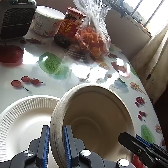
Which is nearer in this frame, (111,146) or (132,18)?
(111,146)

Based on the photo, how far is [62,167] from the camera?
0.094 meters

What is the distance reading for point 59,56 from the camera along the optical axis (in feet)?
1.194

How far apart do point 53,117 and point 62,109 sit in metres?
0.012

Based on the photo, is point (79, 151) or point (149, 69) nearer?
point (79, 151)

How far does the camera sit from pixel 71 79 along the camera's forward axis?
32.5 centimetres

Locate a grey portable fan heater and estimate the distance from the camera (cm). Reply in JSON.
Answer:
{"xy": [14, 21], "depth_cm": 25.2}

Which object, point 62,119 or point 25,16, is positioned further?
point 25,16

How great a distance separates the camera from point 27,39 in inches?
13.81

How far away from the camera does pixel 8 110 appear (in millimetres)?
156

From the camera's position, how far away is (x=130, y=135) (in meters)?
0.154

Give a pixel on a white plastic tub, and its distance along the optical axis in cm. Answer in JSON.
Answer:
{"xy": [47, 21], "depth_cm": 36.1}

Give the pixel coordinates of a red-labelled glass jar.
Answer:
[70,24]

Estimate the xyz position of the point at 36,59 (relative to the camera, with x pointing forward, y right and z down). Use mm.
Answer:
(307, -121, -67)

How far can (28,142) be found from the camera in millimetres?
157

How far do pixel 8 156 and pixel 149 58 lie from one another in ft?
2.961

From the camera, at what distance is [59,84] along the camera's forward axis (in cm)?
28.9

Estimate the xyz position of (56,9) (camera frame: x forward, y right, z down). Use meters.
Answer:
(0.550, -0.119, -0.392)

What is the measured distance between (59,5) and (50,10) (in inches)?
7.78

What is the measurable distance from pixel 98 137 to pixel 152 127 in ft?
1.081

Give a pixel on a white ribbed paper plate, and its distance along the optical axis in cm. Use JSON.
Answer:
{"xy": [20, 127], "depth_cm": 16.2}
